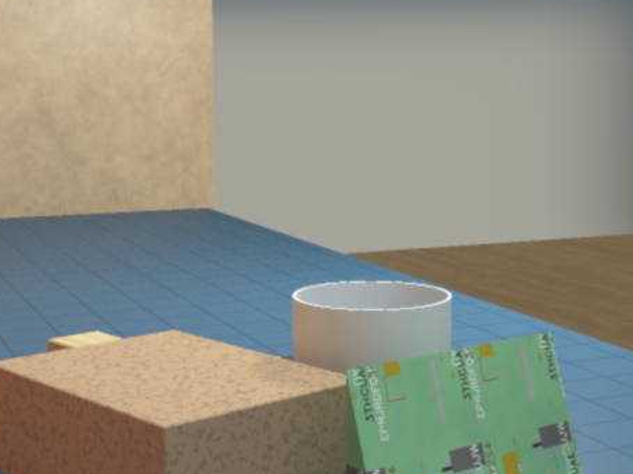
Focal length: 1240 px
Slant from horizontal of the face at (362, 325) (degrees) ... 90
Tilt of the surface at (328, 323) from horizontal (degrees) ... 90
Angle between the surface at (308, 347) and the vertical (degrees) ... 1
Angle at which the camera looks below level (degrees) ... 8
